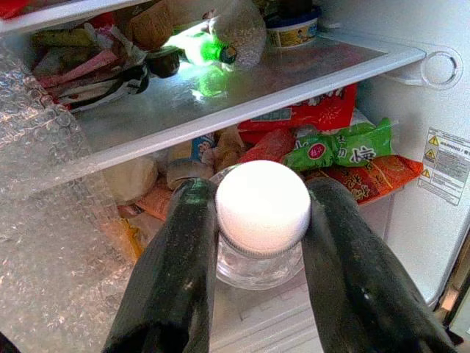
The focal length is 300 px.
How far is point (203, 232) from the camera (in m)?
0.07
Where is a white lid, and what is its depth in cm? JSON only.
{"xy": [261, 198], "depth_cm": 8.3}
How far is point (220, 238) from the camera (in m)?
0.09
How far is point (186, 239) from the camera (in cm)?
6.6
